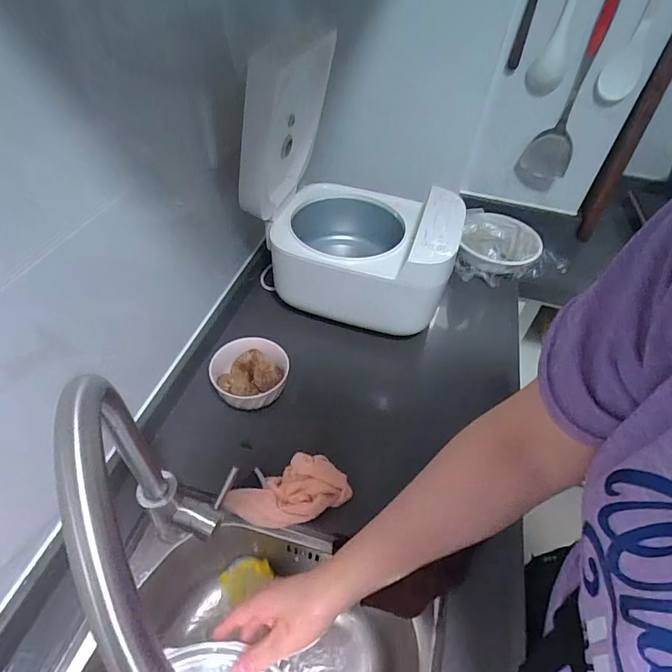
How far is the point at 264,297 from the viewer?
2.702 ft

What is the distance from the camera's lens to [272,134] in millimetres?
680

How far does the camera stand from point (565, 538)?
560 millimetres

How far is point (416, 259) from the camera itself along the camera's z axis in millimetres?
614

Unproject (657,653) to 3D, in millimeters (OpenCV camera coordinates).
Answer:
(162, 160, 216)

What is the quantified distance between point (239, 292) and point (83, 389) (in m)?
0.555

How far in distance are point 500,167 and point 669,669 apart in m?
0.892

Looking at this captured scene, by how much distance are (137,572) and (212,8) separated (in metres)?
0.815

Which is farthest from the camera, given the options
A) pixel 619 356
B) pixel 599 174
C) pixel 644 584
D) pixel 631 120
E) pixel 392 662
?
pixel 599 174

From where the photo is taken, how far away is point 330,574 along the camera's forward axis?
0.416 meters

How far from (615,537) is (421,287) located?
17.70 inches

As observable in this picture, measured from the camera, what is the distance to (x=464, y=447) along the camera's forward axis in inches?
15.89

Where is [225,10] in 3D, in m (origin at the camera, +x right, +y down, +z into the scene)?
(-0.167, -0.492, 0.647)

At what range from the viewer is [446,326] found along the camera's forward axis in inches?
34.76

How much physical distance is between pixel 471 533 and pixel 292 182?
64.0 centimetres

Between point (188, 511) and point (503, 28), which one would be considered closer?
point (188, 511)

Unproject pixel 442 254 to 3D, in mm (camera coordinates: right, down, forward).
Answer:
(159, -121, 635)

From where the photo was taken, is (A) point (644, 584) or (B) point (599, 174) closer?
(A) point (644, 584)

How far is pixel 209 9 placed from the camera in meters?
0.681

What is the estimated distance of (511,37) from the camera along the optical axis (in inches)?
28.04

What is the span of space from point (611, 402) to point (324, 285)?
0.485 m

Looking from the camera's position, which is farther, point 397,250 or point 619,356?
point 397,250

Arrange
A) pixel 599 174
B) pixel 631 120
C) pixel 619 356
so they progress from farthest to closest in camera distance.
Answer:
pixel 599 174 → pixel 631 120 → pixel 619 356
